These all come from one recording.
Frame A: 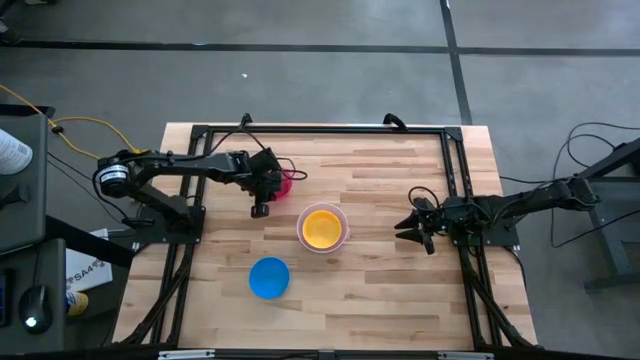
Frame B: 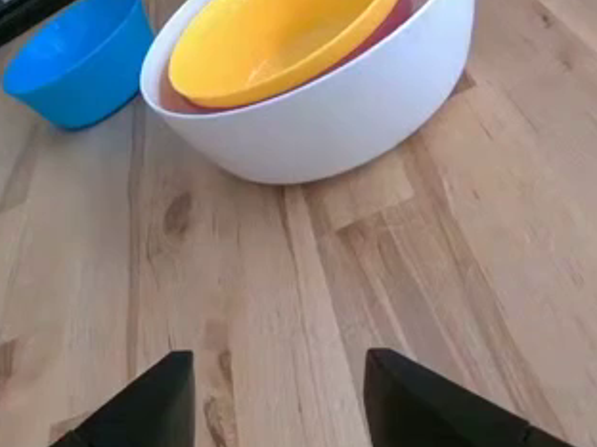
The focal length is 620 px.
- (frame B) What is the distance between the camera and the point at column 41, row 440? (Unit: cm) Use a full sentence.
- The depth of the point at column 41, row 440 is 25 cm.
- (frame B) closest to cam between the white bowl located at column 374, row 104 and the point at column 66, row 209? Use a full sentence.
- Between the white bowl located at column 374, row 104 and the point at column 66, row 209, the lens is nearest to the white bowl located at column 374, row 104.
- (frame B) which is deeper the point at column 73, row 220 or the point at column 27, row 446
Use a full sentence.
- Looking at the point at column 73, row 220 and the point at column 27, row 446, the one further back is the point at column 73, row 220.
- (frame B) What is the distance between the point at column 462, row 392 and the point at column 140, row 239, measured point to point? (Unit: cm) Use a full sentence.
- The distance from the point at column 462, row 392 to the point at column 140, row 239 is 25 cm.
